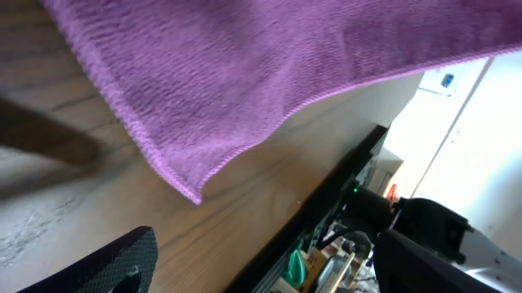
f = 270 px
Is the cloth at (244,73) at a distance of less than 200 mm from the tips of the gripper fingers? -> Yes.
